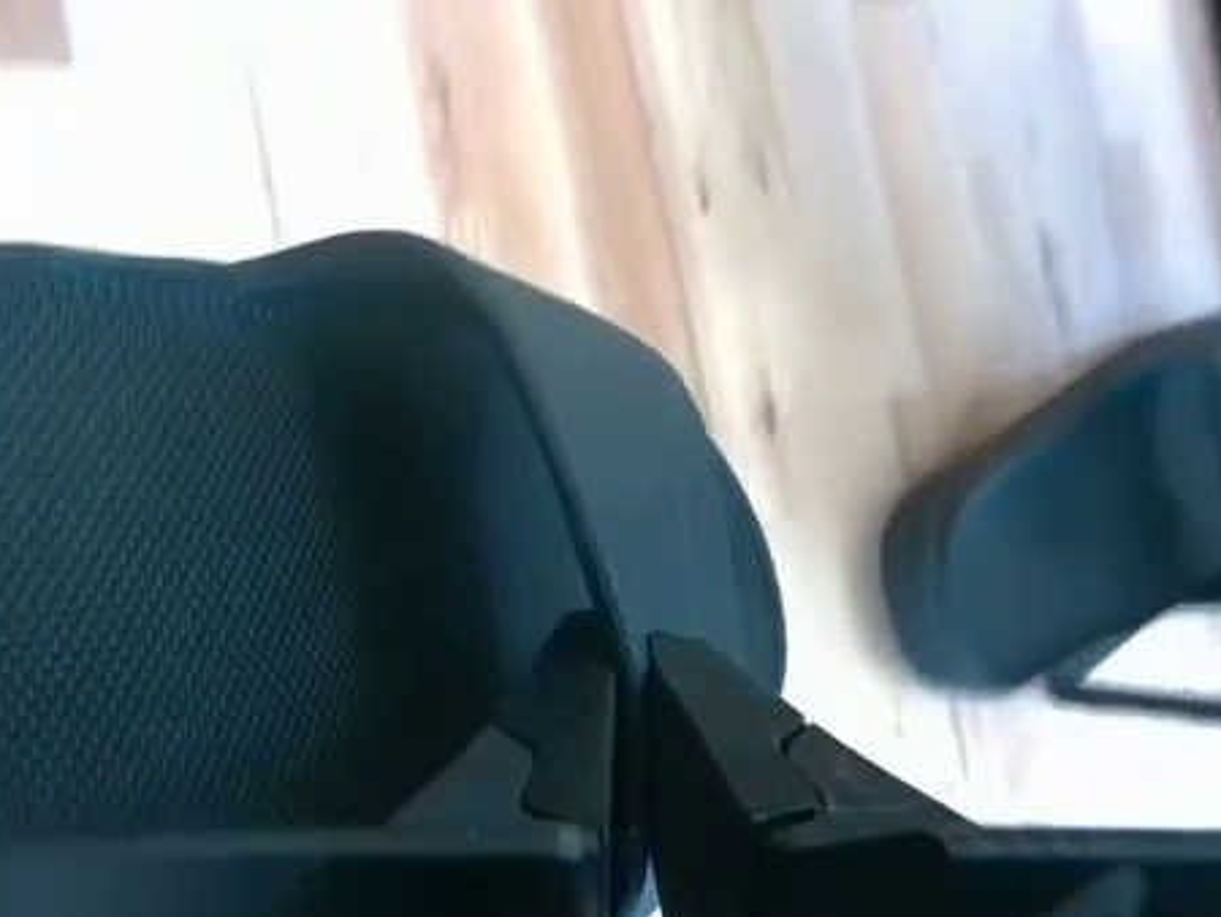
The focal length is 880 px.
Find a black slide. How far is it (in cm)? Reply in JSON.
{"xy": [1124, 511], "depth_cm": 31.5}
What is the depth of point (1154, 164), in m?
0.394
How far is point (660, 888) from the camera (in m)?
0.085
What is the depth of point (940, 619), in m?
0.280
